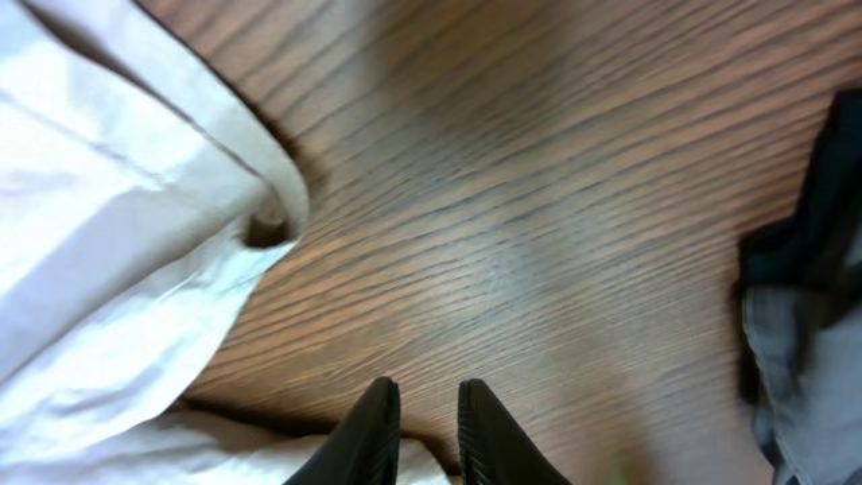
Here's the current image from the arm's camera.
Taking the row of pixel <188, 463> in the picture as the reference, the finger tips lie above it.
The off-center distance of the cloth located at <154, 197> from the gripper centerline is 4.8 in left.
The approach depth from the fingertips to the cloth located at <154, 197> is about 4.3 in.
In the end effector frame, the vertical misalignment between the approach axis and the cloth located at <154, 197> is 0.4 in up.
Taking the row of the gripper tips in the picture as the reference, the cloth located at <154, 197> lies above it.
